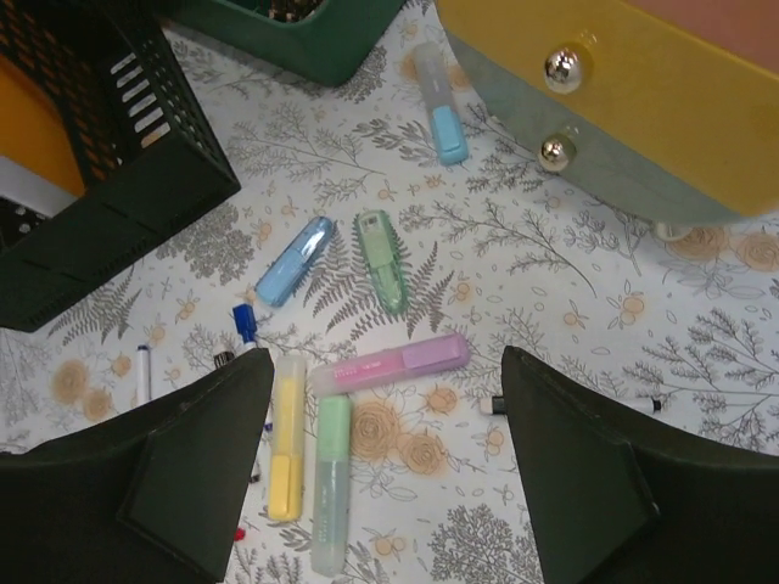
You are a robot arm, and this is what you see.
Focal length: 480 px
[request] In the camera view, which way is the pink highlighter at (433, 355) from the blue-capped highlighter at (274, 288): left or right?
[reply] Right.
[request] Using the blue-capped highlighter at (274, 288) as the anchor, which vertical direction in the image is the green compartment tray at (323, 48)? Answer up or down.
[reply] Up.
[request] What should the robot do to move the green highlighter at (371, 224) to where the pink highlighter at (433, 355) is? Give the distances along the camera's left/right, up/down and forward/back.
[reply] 4.5cm to the right; 9.8cm down; 4.6cm back.
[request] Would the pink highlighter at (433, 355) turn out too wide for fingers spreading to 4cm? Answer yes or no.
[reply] No.
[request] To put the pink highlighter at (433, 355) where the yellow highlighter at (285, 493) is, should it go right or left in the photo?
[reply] Left.
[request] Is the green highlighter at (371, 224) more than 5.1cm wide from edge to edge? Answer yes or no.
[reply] No.
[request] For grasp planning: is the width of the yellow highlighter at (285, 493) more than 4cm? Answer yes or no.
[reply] No.
